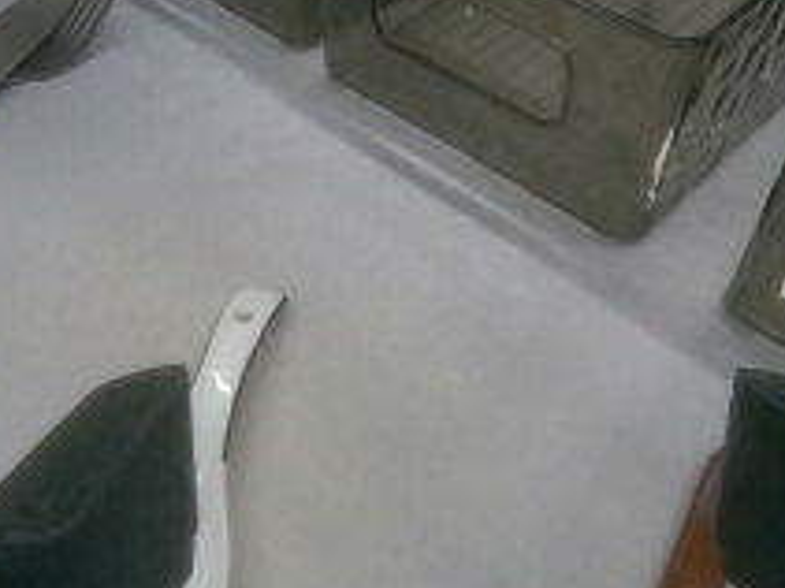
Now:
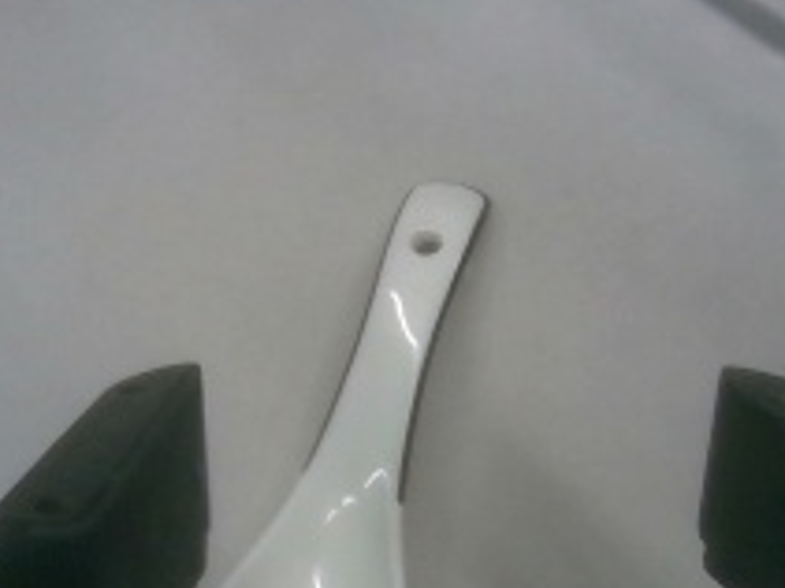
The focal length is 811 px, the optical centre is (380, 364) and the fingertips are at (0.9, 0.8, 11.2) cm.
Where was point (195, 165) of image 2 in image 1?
[87, 285]
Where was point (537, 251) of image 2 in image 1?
[316, 327]
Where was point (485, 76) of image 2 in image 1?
[285, 230]
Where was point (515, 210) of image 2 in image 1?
[301, 305]
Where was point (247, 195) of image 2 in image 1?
[123, 302]
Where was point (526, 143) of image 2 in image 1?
[310, 266]
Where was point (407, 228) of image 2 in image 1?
[231, 309]
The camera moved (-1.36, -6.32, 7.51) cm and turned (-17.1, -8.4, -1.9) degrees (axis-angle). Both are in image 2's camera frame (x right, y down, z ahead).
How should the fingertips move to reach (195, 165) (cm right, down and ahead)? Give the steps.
Same point in image 1: (87, 285)
Lens distortion: small
Without the rotation = (87, 285) rotated by (17.1, 8.4, 1.9) degrees = (206, 26)
Parallax in y = 26 - 165 = -139 px
Pixels from centre = 26 - 364 = -338 px
Depth = (focal length * move down - pixels from centre * move ahead) / parallax = (811 * (-6.32) - (-338) * 7.51) / (-139) = (-5125.52 - (-2538.38)) / (-139) = -2587.14 / (-139) = 18.6 cm
Right of the camera = (x - centre x) * depth / focal length = (195 - 380) * 18.6 / 811 = -4.2 cm
Down from the camera = (y - centre y) * depth / focal length = (165 - 364) * 18.6 / 811 = -4.6 cm
From the fingertips = (right, down, depth) - fingertips = (-4.2, -4.6, 18.6) - (0.9, 0.8, 11.2) = (-5.1, -5.4, 7.4) cm
Between the fingers? no
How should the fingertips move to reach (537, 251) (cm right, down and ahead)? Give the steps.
Same point in image 1: (316, 327)
Lens distortion: small
Without the rotation = (316, 327) rotated by (17.1, 8.4, 1.9) degrees = (441, 73)
Parallax in y = 73 - 251 = -178 px
Pixels from centre = 73 - 364 = -291 px
Depth = (focal length * move down - pixels from centre * move ahead) / parallax = (811 * (-6.32) - (-291) * 7.51) / (-178) = (-5125.52 - (-2185.41)) / (-178) = -2940.11 / (-178) = 16.5 cm
Right of the camera = (x - centre x) * depth / focal length = (537 - 380) * 16.5 / 811 = 3.2 cm
Down from the camera = (y - centre y) * depth / focal length = (251 - 364) * 16.5 / 811 = -2.3 cm
From the fingertips = (right, down, depth) - fingertips = (3.2, -2.3, 16.5) - (0.9, 0.8, 11.2) = (2.3, -3.1, 5.3) cm
Between the fingers? no
